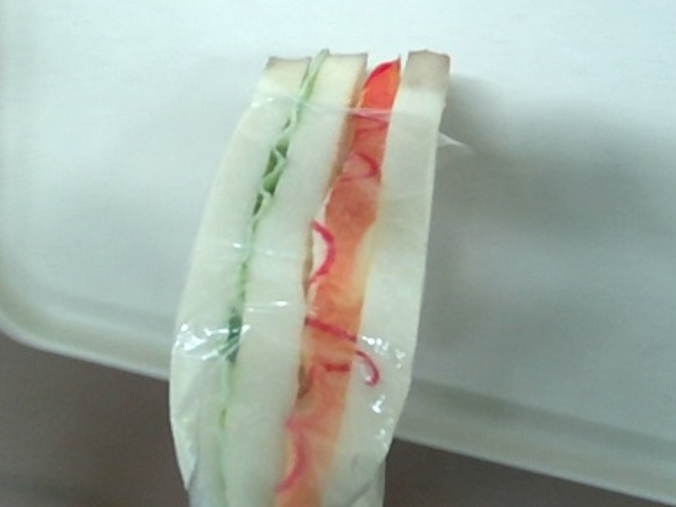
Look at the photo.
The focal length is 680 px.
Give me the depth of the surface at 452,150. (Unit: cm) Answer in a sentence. From where the picture was taken, the surface at 452,150 is about 21.2 cm away.
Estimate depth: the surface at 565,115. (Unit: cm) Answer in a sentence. The depth of the surface at 565,115 is 20.4 cm.
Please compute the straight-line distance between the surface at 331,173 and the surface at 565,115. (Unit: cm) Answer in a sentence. From the surface at 331,173 to the surface at 565,115 it is 10.9 cm.
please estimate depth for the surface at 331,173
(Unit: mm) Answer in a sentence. The distance from the camera to the surface at 331,173 is 124 mm.
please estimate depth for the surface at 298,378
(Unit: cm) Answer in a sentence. The camera is separated from the surface at 298,378 by 11.1 cm.
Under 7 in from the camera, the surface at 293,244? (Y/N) Y.
